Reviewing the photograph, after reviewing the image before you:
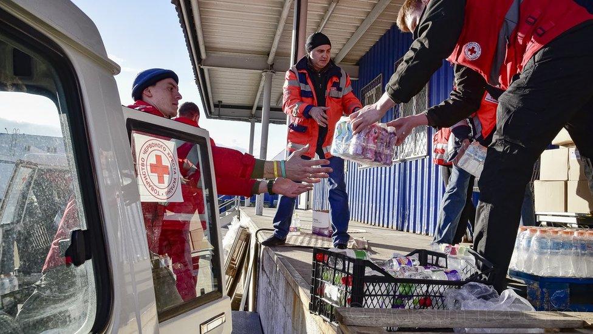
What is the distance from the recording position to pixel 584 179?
4180 millimetres

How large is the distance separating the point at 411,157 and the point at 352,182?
14.0 feet

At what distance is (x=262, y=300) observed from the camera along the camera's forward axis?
15.0 ft

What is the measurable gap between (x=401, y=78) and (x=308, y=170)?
894mm

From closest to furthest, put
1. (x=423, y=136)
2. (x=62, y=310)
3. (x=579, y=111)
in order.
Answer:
(x=62, y=310) → (x=579, y=111) → (x=423, y=136)

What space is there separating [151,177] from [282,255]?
7.57 ft

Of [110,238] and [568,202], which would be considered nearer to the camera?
[110,238]

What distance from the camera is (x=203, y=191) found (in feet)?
6.92

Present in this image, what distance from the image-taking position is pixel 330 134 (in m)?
4.41

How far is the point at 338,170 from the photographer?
14.1 feet

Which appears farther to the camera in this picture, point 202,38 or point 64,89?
point 202,38

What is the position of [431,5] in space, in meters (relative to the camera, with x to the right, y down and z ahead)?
(0.64, -0.76, 2.16)

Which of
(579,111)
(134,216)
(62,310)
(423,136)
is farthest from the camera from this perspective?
(423,136)

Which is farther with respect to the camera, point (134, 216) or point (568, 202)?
point (568, 202)

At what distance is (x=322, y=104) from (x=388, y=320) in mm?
3241

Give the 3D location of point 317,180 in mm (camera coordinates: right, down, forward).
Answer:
(129, 86, 2824)

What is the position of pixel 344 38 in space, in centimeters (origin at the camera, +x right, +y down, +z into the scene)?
(109, -294, 1055)

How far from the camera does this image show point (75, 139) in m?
1.11

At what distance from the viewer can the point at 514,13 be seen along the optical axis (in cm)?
202

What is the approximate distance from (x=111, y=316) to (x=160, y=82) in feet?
6.41

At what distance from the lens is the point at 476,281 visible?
5.90 feet

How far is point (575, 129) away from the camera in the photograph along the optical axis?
2.11m

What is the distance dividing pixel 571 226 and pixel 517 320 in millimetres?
3524
